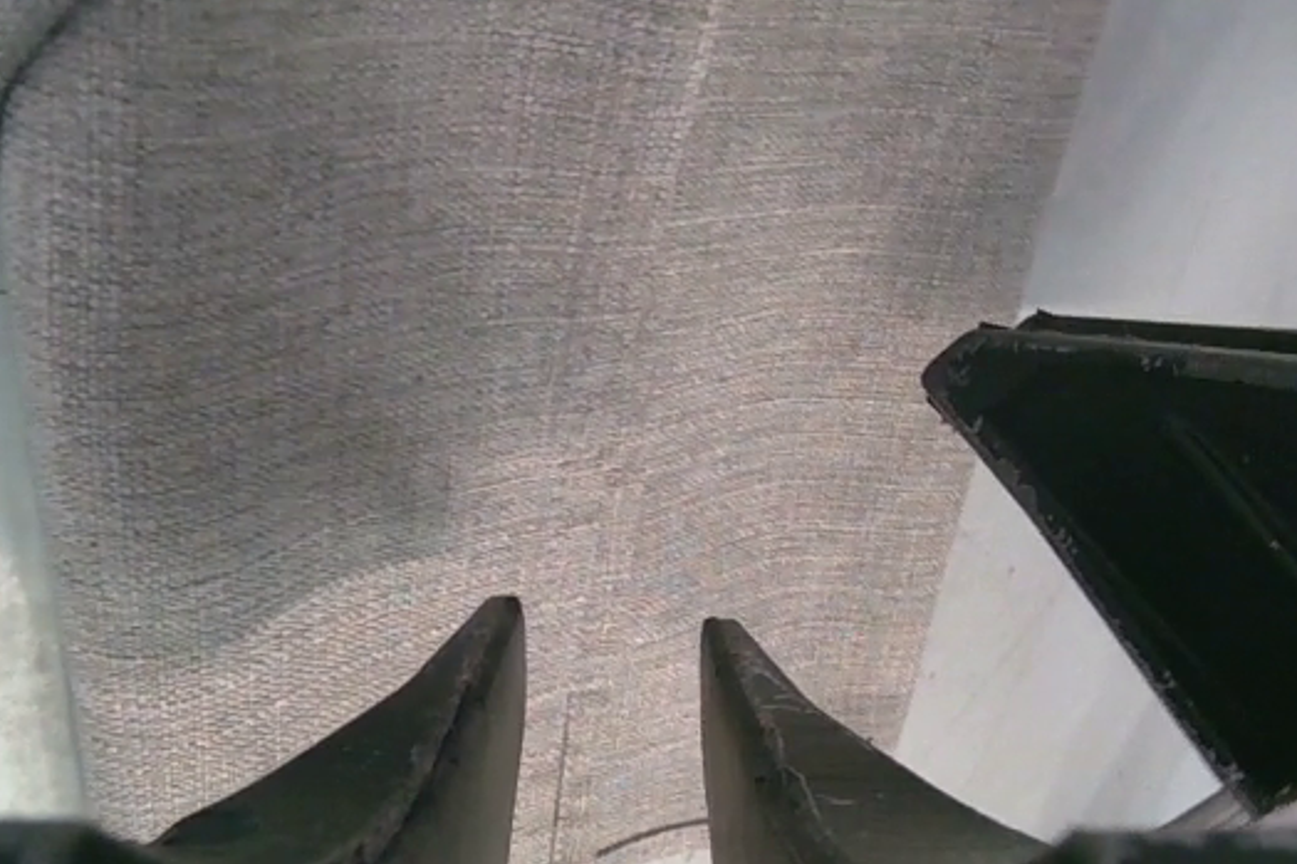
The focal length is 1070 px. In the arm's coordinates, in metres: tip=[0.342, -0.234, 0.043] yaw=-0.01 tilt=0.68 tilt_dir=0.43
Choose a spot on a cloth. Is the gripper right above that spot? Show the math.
Cloth: pixel (525, 209)
Spot straight below the gripper: (504, 546)
Gap right in the picture: about 0.006 m
Gap up in the picture: about 0.053 m
Picture right, in the arm's axes = (cos(yaw), sin(yaw)) = (cos(-0.01), sin(-0.01)) = (1.000, -0.010)
Picture up, in the arm's axes = (-sin(yaw), cos(yaw)) = (0.010, 1.000)
Move = gap right * picture right + gap up * picture up = 0.006 * (1.000, -0.010) + 0.053 * (0.010, 1.000) = (0.007, 0.053) m
New position = tip + move = (0.342, -0.234) + (0.007, 0.053) = (0.349, -0.181) m
Distance to move = sqrt(0.007^2 + 0.053^2) = 0.053 m
Lined up (within 0.02 m)? 0.053 >= 0.02, so no
